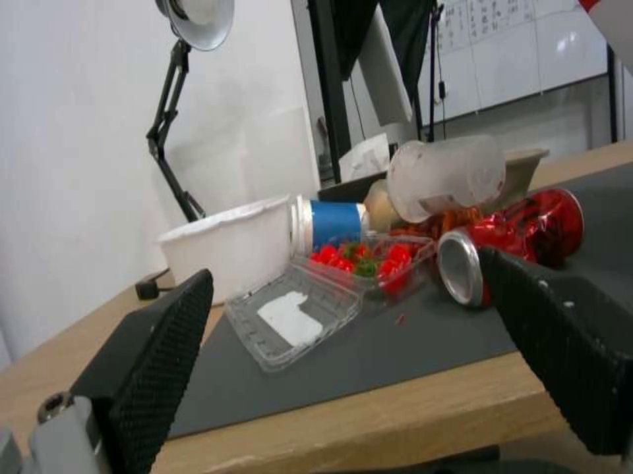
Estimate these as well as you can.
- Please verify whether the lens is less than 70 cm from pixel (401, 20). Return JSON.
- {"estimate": false}
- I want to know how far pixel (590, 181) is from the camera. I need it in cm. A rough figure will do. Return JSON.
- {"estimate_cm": 56}
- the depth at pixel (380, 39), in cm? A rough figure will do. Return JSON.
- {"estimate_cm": 125}
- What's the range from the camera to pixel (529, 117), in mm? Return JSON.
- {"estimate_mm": 2909}
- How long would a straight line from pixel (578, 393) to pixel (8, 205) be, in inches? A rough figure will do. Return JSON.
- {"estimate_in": 46}
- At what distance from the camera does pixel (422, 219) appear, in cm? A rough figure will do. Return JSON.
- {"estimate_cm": 45}
